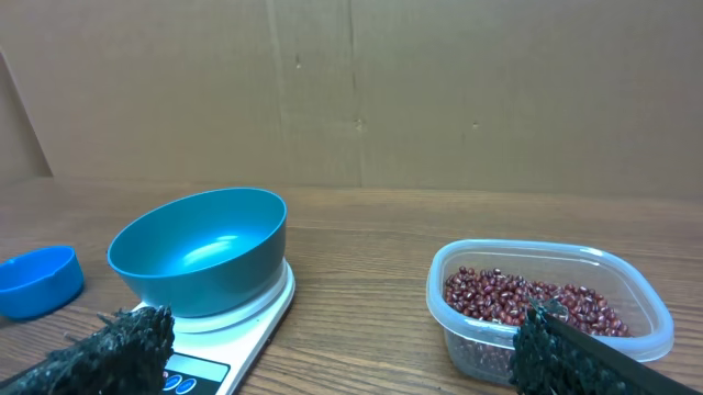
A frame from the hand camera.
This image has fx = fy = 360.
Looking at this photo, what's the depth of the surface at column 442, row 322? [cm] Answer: That's 26.1 centimeters.
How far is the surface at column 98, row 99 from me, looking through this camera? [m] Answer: About 0.763 meters from the camera.
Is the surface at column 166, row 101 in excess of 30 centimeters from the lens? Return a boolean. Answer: True
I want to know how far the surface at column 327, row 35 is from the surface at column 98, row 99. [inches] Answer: Just about 21.4 inches.
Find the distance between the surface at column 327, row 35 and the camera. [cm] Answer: 57.5 centimeters.
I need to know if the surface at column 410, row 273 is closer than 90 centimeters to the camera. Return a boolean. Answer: True
